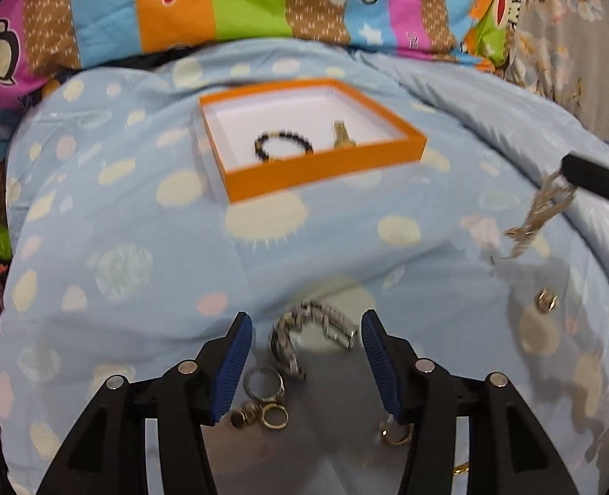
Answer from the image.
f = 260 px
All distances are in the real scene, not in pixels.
- What's the distance between the spot at pixel (x=269, y=139) and the spot at pixel (x=197, y=342)?
- Around 21.9 cm.
- Tell me the distance from the viewpoint to the silver watch near (x=281, y=337).
- Around 13.5 cm.
- Of the two, the spot at pixel (x=159, y=265) and the spot at pixel (x=197, y=342), which one is farther back?
- The spot at pixel (x=159, y=265).
- Please compare the spot at pixel (x=418, y=183) and the spot at pixel (x=411, y=83) and say which is nearer to the camera.
- The spot at pixel (x=418, y=183).
- How much farther into the scene does the spot at pixel (x=269, y=139) lie than the spot at pixel (x=273, y=444)?
- Around 16.6 cm.
- Find the distance between the spot at pixel (x=226, y=317) and the camera.
- Around 14.2 cm.
